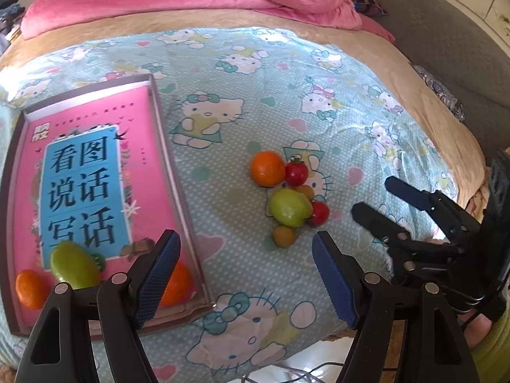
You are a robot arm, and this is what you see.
Ignoring the half of the frame that the green mango-shaped fruit @ (72, 265) is in, which half remains to look at, right or left?
right

To put a marker next to the green mango-shaped fruit @ (72, 265) on the side farthest from the green apple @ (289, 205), should it go on the right or left of the green mango-shaped fruit @ (72, 265) in the photo?
left

